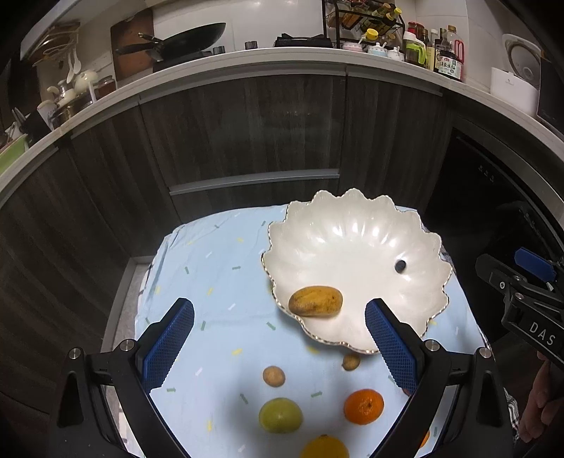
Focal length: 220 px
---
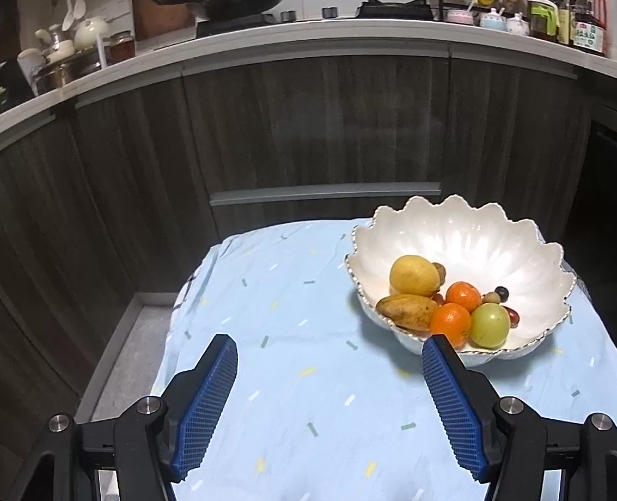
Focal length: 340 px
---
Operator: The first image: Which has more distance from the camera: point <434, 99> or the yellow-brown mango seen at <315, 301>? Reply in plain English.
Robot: Farther: point <434, 99>
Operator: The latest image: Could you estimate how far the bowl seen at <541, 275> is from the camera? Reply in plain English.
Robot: Looks like 35.8 centimeters.
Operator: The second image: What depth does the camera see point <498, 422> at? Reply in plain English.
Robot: It's 6.6 centimeters away.
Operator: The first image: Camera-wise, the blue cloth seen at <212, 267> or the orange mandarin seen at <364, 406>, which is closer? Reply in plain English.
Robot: It's the orange mandarin.
